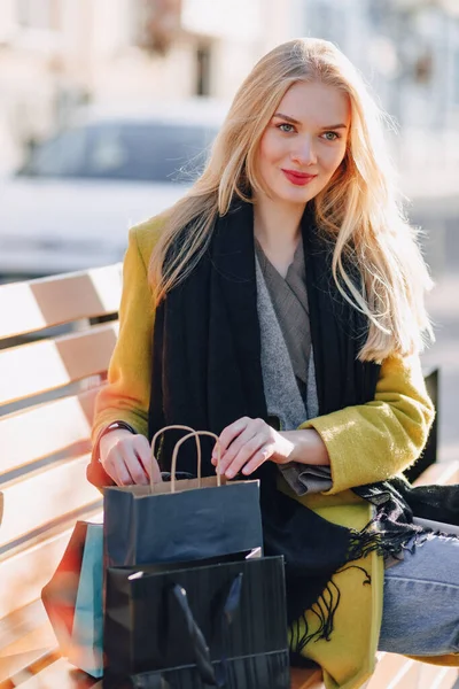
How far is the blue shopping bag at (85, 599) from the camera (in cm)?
237.3
